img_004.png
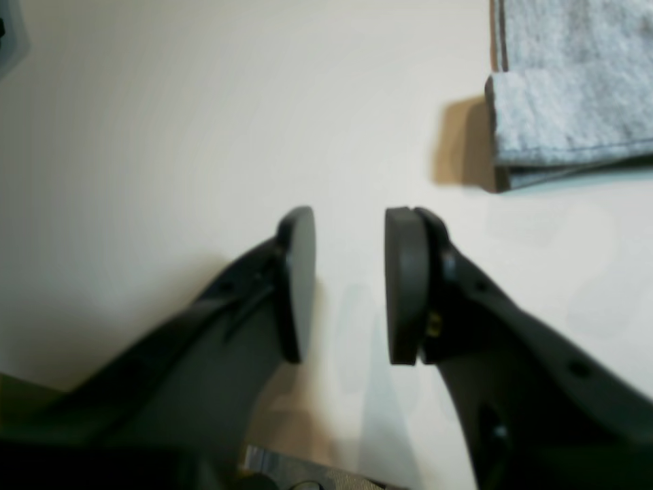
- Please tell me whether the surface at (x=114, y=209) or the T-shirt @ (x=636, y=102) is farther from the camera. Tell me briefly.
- I think the surface at (x=114, y=209).
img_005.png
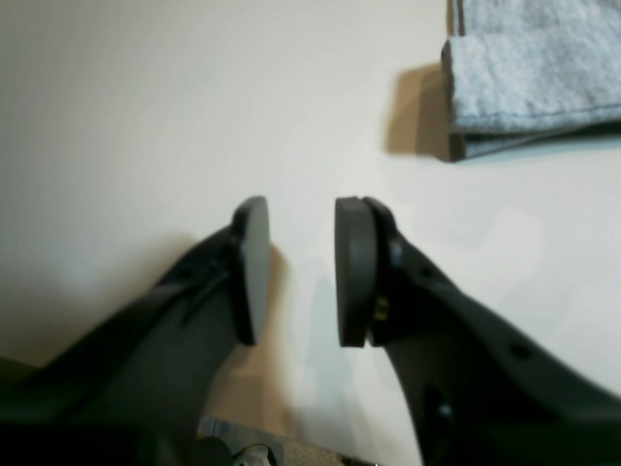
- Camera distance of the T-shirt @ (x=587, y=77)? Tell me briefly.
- Depth: 12.0 centimetres.
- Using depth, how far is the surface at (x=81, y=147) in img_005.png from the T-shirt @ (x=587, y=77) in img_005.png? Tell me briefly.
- That's roughly 27.7 centimetres.
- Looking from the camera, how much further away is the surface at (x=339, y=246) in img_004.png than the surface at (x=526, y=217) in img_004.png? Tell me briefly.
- The gap is 3.6 centimetres.
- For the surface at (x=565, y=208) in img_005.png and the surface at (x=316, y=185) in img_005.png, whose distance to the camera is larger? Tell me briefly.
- The surface at (x=316, y=185) in img_005.png is the more distant one.
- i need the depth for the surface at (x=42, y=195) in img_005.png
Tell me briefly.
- Looks like 24.0 centimetres.
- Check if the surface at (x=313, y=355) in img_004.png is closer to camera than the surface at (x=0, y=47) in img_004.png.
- Yep.
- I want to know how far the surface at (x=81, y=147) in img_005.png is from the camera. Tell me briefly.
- Looks like 23.8 centimetres.
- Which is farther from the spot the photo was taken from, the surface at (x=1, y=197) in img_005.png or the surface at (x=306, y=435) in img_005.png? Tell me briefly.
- That would be the surface at (x=1, y=197) in img_005.png.
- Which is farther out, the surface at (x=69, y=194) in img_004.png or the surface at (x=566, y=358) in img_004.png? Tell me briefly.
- I'd go with the surface at (x=69, y=194) in img_004.png.
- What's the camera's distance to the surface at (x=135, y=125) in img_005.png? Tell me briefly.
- Estimated at 22.6 centimetres.
